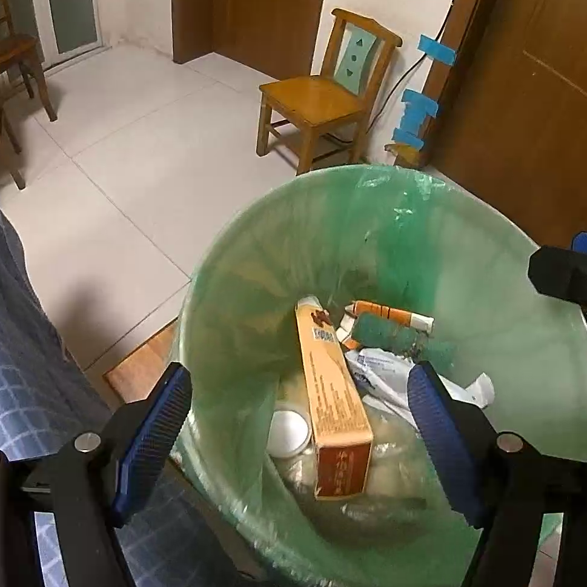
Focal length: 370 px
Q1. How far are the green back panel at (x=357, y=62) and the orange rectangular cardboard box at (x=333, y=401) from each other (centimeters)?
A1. Best guess: 107.3 cm.

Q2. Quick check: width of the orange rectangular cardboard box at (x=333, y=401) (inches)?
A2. My estimate is 1.1 in.

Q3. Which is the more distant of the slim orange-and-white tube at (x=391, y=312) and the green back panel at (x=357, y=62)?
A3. The farther one is the green back panel.

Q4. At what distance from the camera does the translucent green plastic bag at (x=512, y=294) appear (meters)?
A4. Close to 0.225 m.

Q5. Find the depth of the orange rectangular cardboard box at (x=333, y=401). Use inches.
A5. Approximately 7.5 in.

